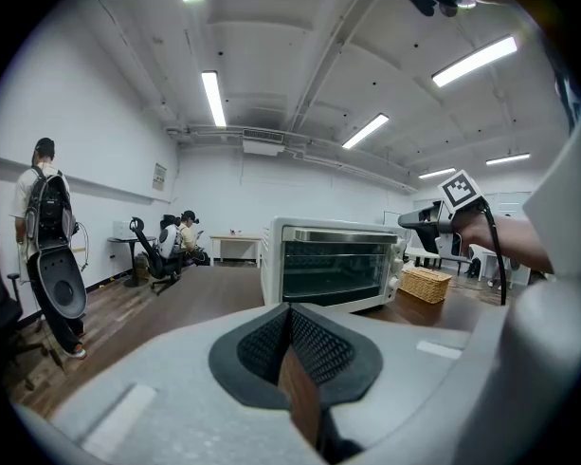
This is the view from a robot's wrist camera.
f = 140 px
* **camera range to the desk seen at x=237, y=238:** 2.70 m
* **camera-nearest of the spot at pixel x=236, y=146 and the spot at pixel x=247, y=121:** the spot at pixel x=247, y=121
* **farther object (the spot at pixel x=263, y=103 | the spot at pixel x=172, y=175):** the spot at pixel x=172, y=175
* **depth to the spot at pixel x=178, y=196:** 3.09 m
